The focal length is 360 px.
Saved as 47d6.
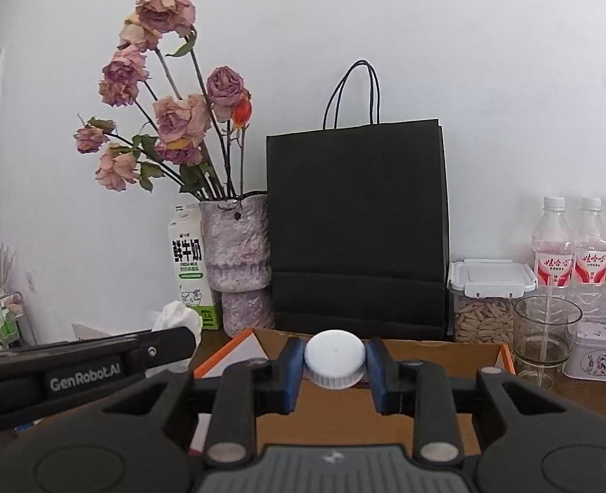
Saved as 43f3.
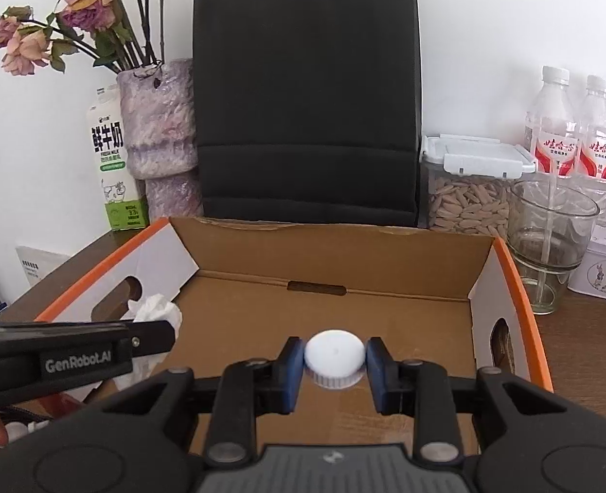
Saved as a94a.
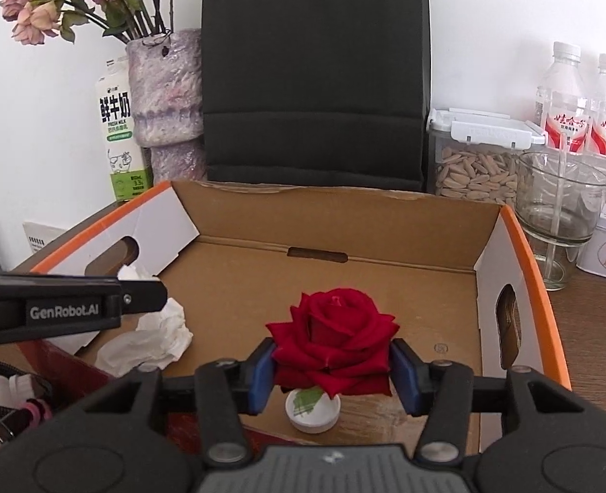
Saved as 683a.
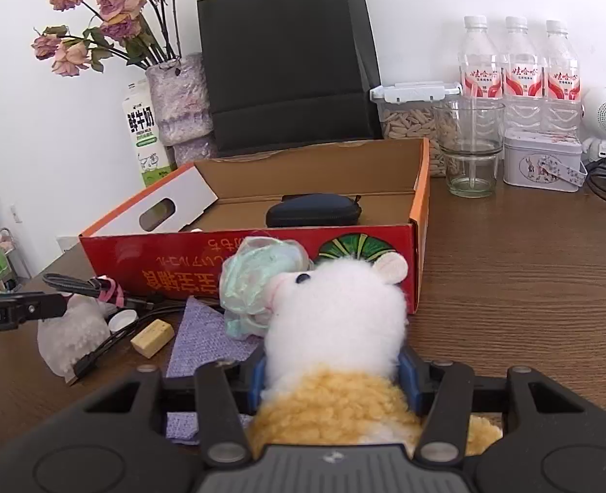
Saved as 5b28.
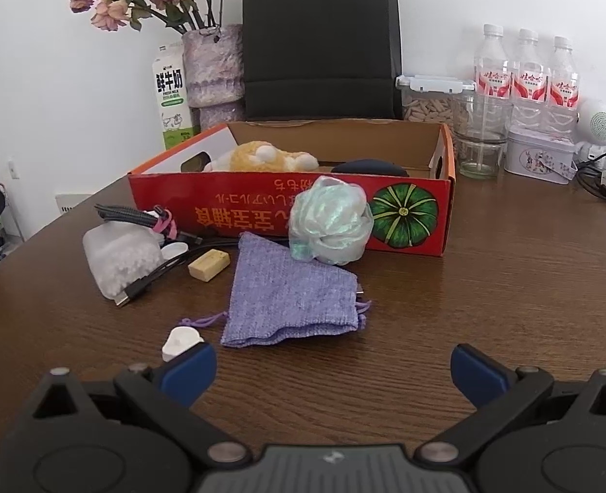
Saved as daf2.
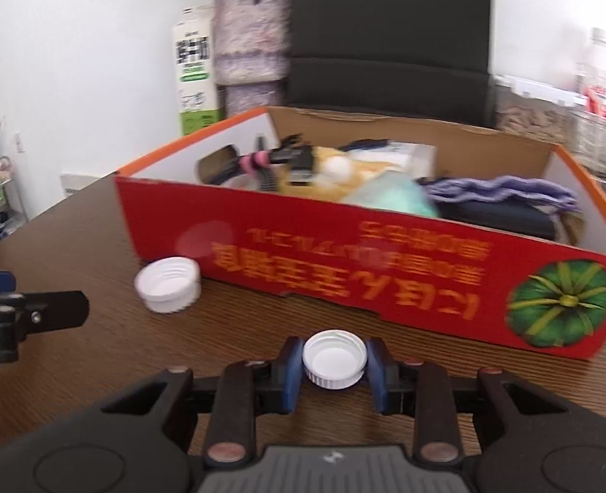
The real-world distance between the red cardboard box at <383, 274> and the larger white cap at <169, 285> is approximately 127 mm.
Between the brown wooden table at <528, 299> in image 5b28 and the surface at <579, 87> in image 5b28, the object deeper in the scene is the surface at <579, 87> in image 5b28.
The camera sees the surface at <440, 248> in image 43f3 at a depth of 291 mm.
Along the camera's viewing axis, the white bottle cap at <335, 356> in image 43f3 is 123 mm out.
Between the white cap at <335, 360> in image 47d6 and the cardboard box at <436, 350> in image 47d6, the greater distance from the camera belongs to the cardboard box.
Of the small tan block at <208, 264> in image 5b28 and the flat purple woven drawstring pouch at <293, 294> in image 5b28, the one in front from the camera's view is the flat purple woven drawstring pouch.
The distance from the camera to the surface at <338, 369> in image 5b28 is 202 mm.
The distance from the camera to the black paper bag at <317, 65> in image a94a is 325 mm.
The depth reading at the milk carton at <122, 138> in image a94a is 484 mm.
